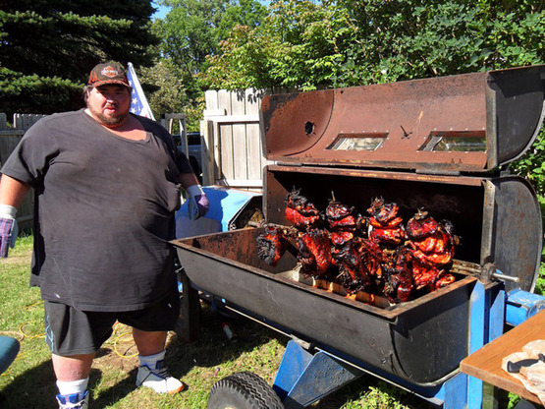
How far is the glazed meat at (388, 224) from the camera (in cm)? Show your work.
Edges: (382, 198), (383, 244)
Physical span ≈ 28.3 cm
Span in the image = √((383 − 382)² + (244 − 198)²) = 46 px
Focal length ≈ 430 px
Distance from the camera = focal length × physical span / span in the image = 430 × 28.3 / 46 = 264.5 cm
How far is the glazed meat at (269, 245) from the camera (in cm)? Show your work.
Edges: (271, 225), (271, 265)
Physical span ≈ 29.3 cm
Span in the image = 265 − 225 = 40 px
Distance from the camera = focal length × physical span / span in the image = 430 × 29.3 / 40 = 315.0 cm
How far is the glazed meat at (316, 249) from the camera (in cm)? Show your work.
Edges: (315, 228), (314, 276)
Physical span ≈ 30.2 cm
Span in the image = √((315 − 314)² + (276 − 228)²) = 48 px
Distance from the camera = focal length × physical span / span in the image = 430 × 30.2 / 48 = 270.5 cm
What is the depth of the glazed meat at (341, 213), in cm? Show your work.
Edges: (324, 215), (356, 215)
Physical span ≈ 21.6 cm
Span in the image = 356 − 324 = 32 px
Distance from the camera = focal length × physical span / span in the image = 430 × 21.6 / 32 = 290.2 cm
